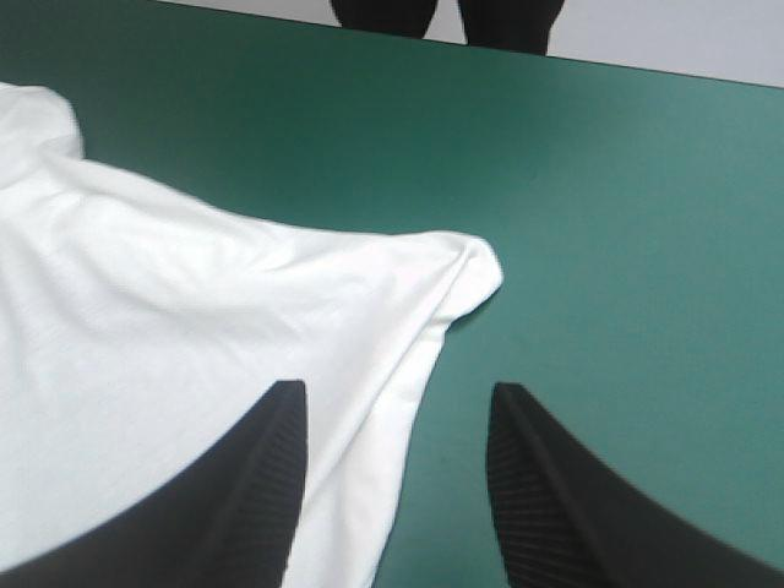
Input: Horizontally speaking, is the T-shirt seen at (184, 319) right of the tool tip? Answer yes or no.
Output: No
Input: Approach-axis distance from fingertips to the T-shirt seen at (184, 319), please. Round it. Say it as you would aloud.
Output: Thirty-two centimetres
